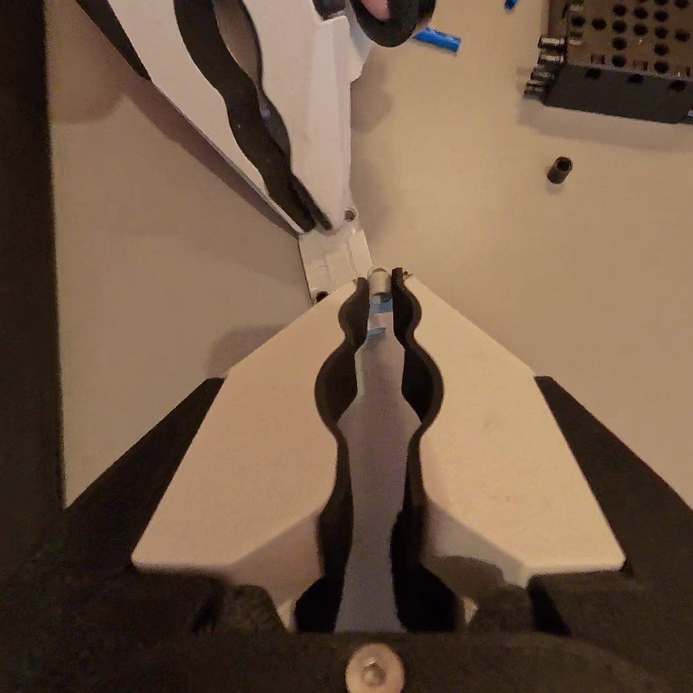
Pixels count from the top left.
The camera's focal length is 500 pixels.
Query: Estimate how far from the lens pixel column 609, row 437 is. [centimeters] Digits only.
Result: 8.0
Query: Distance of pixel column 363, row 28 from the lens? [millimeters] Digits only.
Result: 147
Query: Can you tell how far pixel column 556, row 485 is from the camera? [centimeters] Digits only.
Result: 7.3
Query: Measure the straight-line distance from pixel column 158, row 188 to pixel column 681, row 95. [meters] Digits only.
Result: 0.205
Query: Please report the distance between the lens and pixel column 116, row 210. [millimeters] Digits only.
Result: 195
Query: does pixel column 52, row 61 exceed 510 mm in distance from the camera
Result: no
